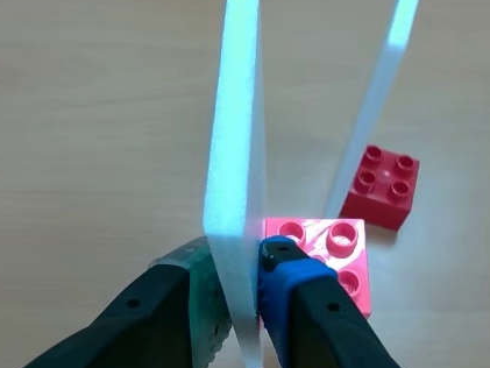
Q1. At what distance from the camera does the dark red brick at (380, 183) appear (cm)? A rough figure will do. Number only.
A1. 22

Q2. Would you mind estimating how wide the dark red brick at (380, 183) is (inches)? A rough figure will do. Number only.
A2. 1

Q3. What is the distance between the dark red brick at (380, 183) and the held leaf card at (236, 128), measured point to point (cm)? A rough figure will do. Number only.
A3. 15

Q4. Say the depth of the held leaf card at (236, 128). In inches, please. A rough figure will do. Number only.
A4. 3

